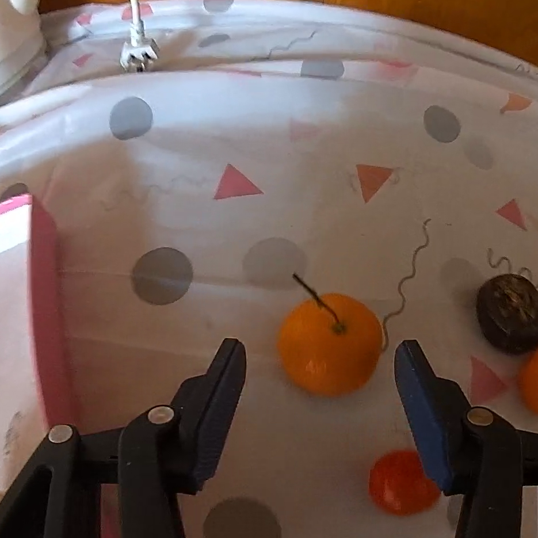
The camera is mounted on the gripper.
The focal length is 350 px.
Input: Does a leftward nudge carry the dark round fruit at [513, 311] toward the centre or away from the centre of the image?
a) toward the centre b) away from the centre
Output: a)
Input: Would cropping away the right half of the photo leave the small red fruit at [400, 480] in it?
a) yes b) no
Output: b)
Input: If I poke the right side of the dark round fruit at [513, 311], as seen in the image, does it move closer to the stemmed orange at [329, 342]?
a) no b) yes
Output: b)
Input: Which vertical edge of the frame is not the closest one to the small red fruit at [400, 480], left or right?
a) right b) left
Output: b)
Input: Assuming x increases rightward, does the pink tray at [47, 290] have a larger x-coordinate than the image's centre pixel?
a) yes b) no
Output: b)
